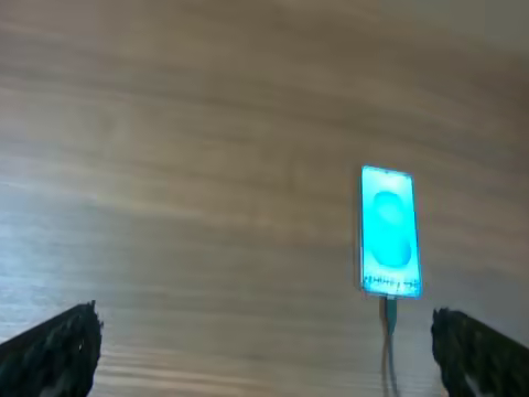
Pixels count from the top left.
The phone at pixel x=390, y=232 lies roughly 0.341 meters from the fingertips.
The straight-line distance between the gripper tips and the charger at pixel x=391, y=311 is 0.319 meters.
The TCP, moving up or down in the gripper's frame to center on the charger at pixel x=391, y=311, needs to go 0.200 meters down.
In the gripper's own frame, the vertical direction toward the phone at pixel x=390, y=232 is down.
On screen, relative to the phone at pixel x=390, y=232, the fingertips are lower.
